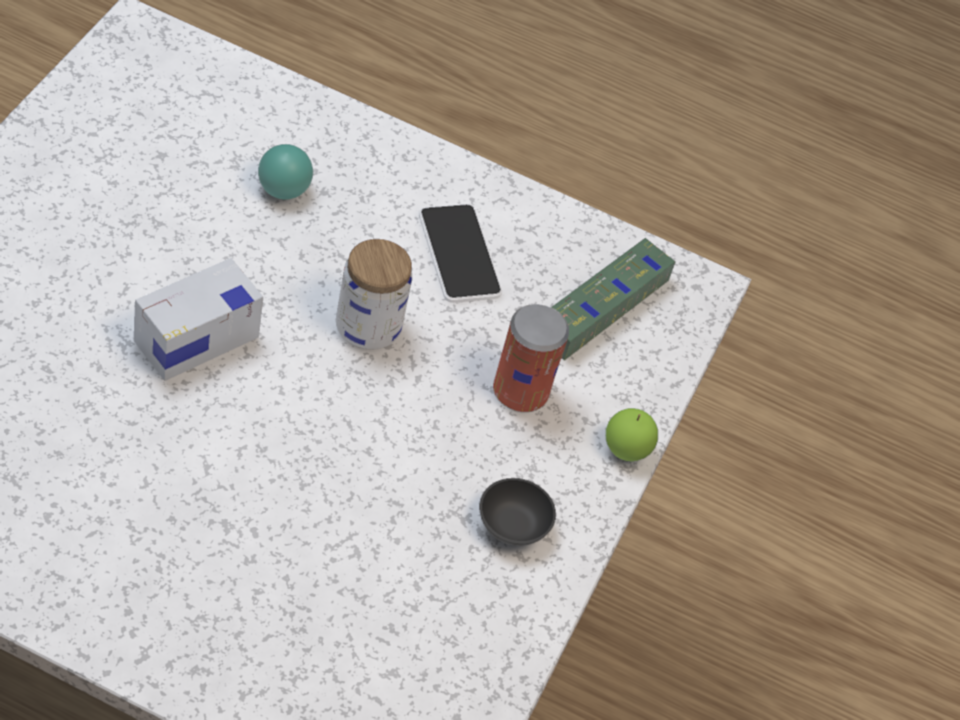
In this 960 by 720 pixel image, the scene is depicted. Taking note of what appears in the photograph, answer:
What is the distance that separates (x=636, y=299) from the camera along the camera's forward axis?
2.279 meters

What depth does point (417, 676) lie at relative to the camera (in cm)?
193.7

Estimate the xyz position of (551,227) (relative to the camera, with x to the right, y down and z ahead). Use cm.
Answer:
(8.8, -16.4, 235.2)

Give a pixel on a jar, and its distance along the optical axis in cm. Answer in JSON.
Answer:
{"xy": [374, 294], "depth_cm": 211.0}

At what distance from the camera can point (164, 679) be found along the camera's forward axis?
74.34 inches

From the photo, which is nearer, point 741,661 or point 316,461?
point 316,461

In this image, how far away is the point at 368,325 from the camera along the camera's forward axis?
2147mm

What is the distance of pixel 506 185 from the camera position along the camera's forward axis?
93.84 inches

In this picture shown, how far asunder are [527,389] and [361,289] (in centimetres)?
21.6

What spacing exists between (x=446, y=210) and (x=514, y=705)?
66.9 cm

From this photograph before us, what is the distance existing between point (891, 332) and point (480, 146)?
0.797 meters

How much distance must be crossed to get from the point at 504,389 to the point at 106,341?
44.9 cm

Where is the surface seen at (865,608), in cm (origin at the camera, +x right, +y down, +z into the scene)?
(59.5, 38.4, 294.1)

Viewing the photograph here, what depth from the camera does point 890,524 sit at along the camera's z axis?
120.02 inches

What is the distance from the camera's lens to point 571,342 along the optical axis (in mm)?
2199

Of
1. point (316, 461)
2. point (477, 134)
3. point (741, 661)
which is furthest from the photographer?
point (477, 134)

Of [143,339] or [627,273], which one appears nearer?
[143,339]

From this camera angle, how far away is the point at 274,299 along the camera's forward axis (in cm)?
221.0

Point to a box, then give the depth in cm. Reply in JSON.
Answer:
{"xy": [613, 293], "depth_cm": 225.1}
